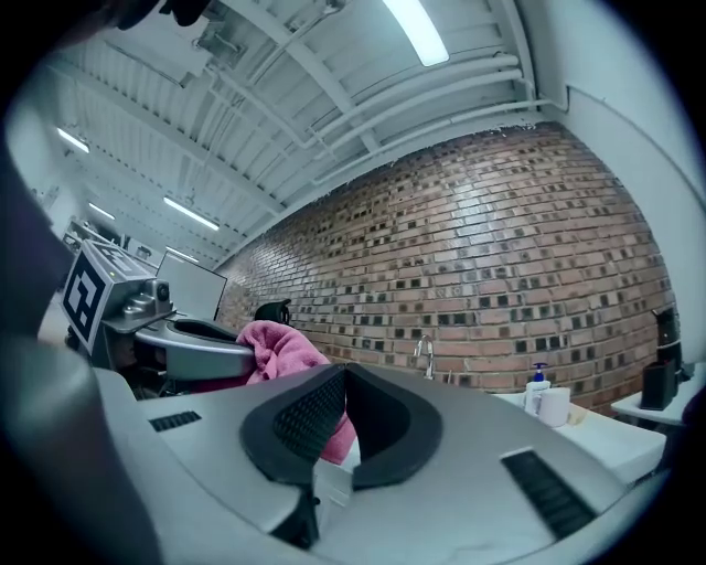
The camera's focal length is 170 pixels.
Question: Pick the nearer of the spot at 474,205 and the spot at 194,297.
Answer: the spot at 474,205

Question: does the camera sit more than 97 centimeters from the spot at 312,196
Yes or no?
Answer: yes

Question: Could you figure out which of the spot at 349,236 and the spot at 416,292 is farther away?
Answer: the spot at 349,236

Question: Work out how far the spot at 477,145 is from the camera's viewpoint. Round it.
Answer: 83 centimeters

Question: Tell me the distance from the viewpoint to the spot at 288,193. Round it.
Answer: 223 centimeters

Question: Measure the spot at 416,292 to the spot at 312,196, straight line. Round it.
Answer: 170 centimeters

Question: How far is the spot at 194,297 to the spot at 288,193? Round it.
Answer: 221 centimeters

